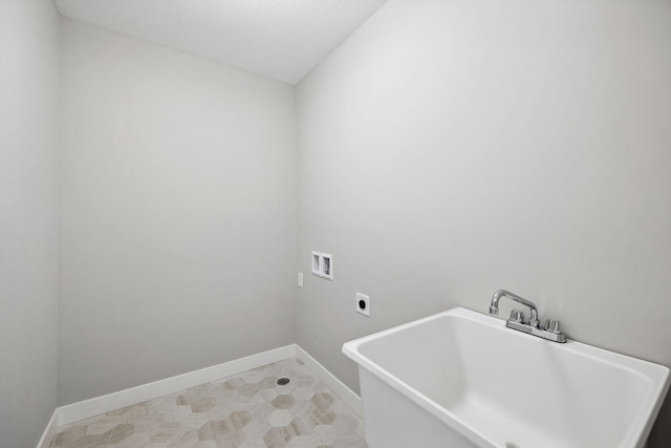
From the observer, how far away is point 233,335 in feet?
7.50

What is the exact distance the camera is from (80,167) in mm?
1755

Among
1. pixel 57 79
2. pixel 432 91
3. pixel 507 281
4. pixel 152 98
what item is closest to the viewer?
pixel 507 281

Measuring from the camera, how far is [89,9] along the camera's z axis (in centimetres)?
166

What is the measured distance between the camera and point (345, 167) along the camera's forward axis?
6.42ft

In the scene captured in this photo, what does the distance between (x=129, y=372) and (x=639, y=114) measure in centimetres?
283

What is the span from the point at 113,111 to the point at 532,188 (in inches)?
93.4

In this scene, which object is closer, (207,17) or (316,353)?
(207,17)

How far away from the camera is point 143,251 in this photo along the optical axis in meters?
1.95

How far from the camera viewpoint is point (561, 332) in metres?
0.94

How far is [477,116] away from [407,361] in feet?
3.35

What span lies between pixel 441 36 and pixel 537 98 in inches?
22.6

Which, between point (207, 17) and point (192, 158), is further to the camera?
point (192, 158)

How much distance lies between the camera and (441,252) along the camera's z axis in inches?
52.9

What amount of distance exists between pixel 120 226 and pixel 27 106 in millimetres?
786

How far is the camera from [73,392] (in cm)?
175

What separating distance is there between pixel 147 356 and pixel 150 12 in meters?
2.19

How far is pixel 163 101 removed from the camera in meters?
2.00

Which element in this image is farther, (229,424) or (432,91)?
(229,424)

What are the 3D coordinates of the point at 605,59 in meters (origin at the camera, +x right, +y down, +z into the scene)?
(0.82, -0.50, 0.87)

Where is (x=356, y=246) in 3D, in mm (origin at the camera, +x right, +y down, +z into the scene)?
(139, 143, 1848)

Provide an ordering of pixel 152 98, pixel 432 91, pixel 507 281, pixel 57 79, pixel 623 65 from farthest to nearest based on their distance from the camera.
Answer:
pixel 152 98 → pixel 57 79 → pixel 432 91 → pixel 507 281 → pixel 623 65

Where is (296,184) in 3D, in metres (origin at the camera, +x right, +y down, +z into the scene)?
(-0.36, -0.36, 2.58)
